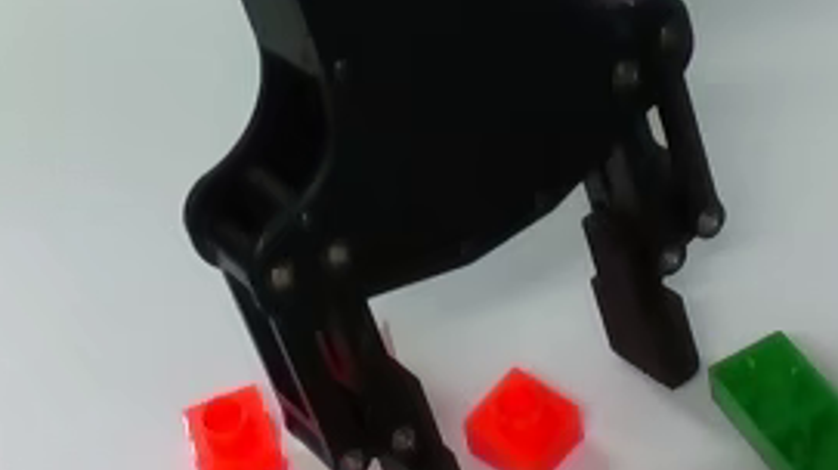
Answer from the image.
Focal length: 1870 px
**Question:** Tell me if the small red block located at [527, 425] is wider than 8.5mm. (yes/no)
**Answer:** yes

